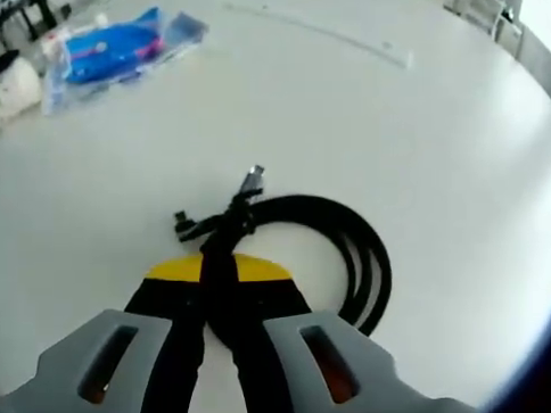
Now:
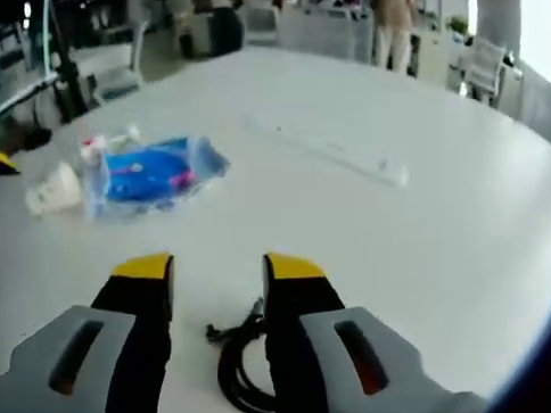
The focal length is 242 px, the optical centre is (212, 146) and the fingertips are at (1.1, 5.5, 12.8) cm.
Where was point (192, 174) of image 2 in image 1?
[162, 42]
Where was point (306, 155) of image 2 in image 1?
[297, 27]
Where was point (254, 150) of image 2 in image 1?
[236, 23]
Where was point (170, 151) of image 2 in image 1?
[137, 24]
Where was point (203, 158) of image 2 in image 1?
[176, 28]
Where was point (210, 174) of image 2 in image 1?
[183, 40]
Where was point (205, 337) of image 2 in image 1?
[174, 232]
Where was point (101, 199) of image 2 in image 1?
[61, 87]
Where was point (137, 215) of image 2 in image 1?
[97, 94]
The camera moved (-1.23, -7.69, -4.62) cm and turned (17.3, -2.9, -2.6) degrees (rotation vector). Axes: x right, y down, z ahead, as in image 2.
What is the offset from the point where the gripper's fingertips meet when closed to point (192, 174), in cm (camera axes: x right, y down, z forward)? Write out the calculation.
Same point in image 1: (162, 42)
Lens distortion: too large to triangulate
Depth ≈ 32.2 cm
Right of the camera = (x - centre x) * depth / focal length = (192 - 212) * 32.2 / 242 = -2.7 cm
Down from the camera = (y - centre y) * depth / focal length = (174 - 146) * 32.2 / 242 = 3.7 cm
Offset = (right, down, depth) - fingertips = (-2.7, 3.7, 32.2) - (1.1, 5.5, 12.8) = (-3.8, -1.8, 19.4) cm
Would the fingertips close on that exact spot? no
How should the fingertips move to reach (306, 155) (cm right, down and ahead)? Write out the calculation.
Same point in image 1: (297, 27)
Lens distortion: too large to triangulate
Depth ≈ 35.6 cm
Right of the camera ≈ 14.6 cm
Down from the camera ≈ 1.4 cm
Offset = (right, down, depth) - fingertips = (14.6, 1.4, 35.6) - (1.1, 5.5, 12.8) = (13.5, -4.1, 22.8) cm
Would the fingertips close on that exact spot? no
